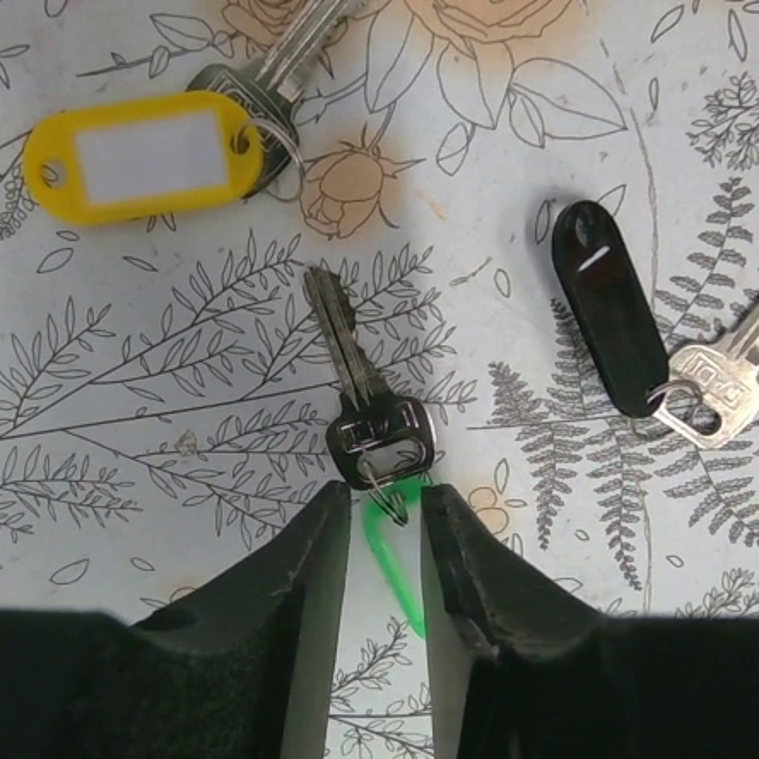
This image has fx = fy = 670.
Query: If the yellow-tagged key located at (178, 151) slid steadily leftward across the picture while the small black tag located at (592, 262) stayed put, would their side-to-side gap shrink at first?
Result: No
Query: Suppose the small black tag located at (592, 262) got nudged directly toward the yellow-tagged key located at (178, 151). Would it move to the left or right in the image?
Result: Left
